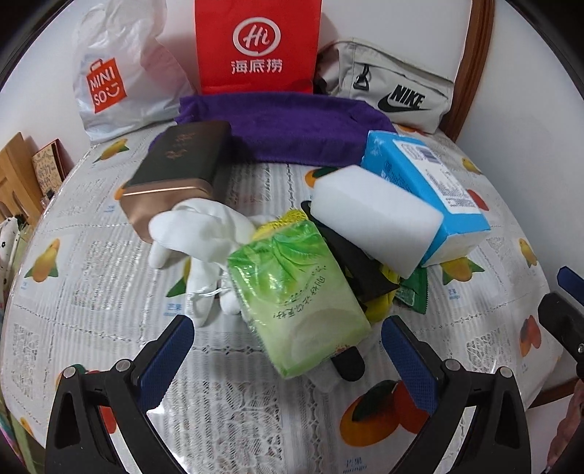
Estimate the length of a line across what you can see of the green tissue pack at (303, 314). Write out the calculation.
Actual size ≈ 7.3 cm
Opposite edges: (262, 238), (327, 358)
Apparent size = √((327 − 262)² + (358 − 238)²) = 136 px
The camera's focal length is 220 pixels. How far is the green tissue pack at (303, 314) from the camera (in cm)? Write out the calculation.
Depth = focal length × actual size / apparent size = 220 × 7.3 / 136 = 11.8 cm
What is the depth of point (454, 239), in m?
0.149
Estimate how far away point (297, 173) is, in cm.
25.0
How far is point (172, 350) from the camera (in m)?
0.083
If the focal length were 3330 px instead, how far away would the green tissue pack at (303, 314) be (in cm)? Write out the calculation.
Depth = focal length × actual size / apparent size = 3330 × 7.3 / 136 = 178.7 cm
